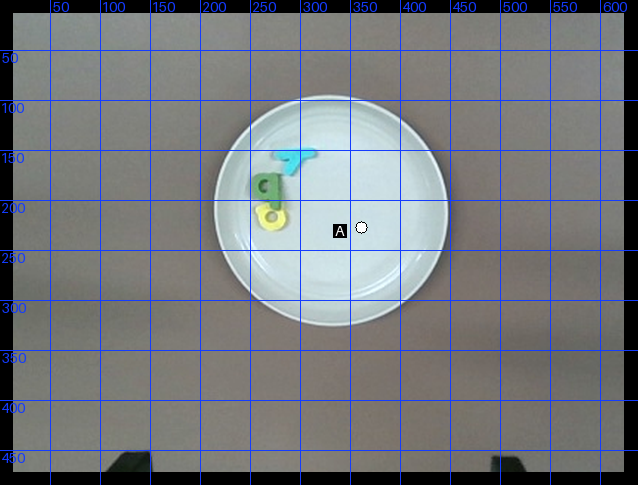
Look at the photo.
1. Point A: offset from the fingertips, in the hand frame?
0.01m to the right, 0.05m up, 0.35m forward.
